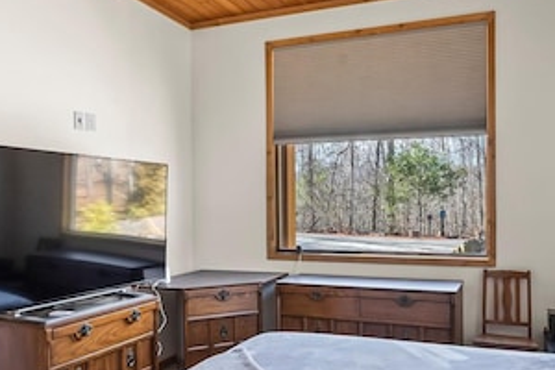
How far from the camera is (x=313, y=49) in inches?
160

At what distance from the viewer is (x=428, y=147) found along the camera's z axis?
376 cm

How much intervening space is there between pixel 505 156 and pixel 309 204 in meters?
1.60

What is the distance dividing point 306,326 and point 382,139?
1503 mm

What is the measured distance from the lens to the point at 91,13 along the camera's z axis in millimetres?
3540

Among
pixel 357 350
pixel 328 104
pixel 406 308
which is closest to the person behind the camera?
pixel 357 350

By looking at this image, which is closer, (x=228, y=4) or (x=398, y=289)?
(x=398, y=289)

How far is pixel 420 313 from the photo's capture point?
10.4 ft

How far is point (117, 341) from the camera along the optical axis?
9.69 feet

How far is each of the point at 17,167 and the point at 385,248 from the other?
251 centimetres

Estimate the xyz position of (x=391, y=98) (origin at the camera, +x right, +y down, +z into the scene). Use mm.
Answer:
(879, -651, 3753)

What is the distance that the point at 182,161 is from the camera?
4399 millimetres

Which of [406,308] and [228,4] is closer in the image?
[406,308]

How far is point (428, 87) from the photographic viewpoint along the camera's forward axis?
3640 millimetres

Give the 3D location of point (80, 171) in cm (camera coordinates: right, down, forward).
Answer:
(-108, -8, 297)

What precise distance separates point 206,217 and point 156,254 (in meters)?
0.98

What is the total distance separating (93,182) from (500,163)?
264cm

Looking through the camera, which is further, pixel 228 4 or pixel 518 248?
pixel 228 4

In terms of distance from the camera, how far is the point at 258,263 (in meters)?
4.23

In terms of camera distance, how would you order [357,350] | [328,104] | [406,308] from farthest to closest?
1. [328,104]
2. [406,308]
3. [357,350]

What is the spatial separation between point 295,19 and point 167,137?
1.42 meters

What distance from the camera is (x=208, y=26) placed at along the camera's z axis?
176 inches

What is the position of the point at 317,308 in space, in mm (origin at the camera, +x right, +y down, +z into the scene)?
(294, 858, 3484)
